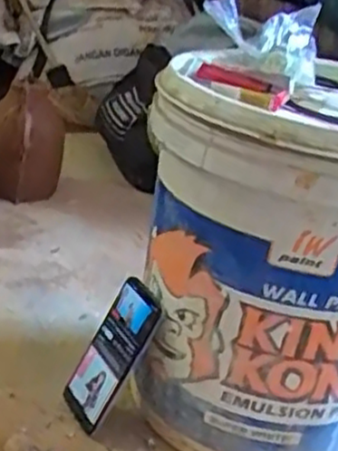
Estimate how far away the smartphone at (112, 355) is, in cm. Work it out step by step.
Edges: (149, 289), (76, 418)
Actual span across the line of sight ~ 15.9 cm
Span in pixels = sqrt((149 - 76)**2 + (418 - 289)**2) = 148 px
Focal length ~ 710 px
Distance from the camera = focal length * actual span / span in pixels = 710 * 15.9 / 148 = 76.3 cm
